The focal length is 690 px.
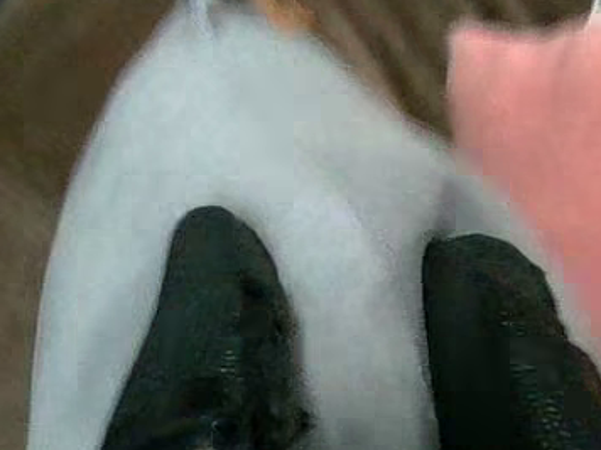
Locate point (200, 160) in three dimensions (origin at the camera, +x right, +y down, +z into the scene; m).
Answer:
(-0.016, -0.011, 0.112)

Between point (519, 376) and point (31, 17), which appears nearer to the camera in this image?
point (519, 376)

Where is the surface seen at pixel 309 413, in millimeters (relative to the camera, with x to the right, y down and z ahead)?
(1, 20, 73)

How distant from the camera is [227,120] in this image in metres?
0.117

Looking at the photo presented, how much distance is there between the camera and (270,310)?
0.230 feet

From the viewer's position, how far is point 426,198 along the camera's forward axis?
0.095m

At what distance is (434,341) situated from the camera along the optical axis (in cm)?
7.3

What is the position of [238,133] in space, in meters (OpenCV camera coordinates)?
(-0.010, -0.015, 0.111)

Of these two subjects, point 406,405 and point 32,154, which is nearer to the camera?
point 406,405

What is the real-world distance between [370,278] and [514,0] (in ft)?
1.383

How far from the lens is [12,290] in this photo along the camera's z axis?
0.365 meters

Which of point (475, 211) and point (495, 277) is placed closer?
point (495, 277)

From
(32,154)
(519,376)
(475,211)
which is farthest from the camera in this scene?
(32,154)

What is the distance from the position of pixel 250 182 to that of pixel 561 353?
50 mm

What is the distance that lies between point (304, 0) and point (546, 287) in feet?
1.266

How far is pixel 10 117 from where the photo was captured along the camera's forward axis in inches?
15.38

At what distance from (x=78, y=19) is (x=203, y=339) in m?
0.392

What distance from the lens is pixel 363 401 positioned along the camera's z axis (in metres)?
0.072

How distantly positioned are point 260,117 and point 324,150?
0.062 ft

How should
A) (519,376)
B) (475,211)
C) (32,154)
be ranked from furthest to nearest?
(32,154) → (475,211) → (519,376)

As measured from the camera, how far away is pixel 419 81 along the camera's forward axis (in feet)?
1.453

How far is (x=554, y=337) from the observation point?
2.62 inches

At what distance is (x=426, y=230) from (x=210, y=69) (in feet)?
0.215
